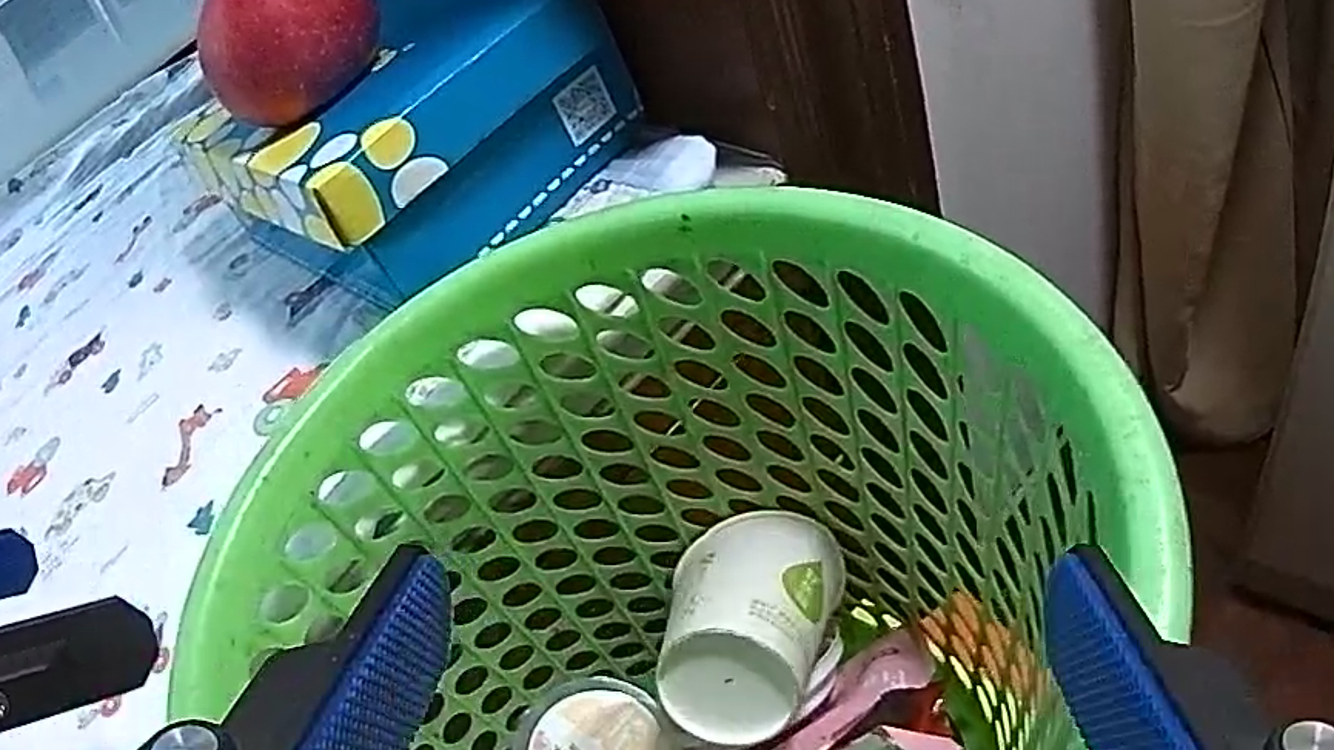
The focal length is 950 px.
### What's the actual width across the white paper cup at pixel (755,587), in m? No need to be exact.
0.06 m

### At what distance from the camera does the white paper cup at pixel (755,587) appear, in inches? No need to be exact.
14 in

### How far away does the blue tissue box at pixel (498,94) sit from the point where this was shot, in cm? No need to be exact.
38 cm

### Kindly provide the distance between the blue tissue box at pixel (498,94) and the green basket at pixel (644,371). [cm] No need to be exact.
13 cm

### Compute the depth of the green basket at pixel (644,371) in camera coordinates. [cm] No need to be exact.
35 cm

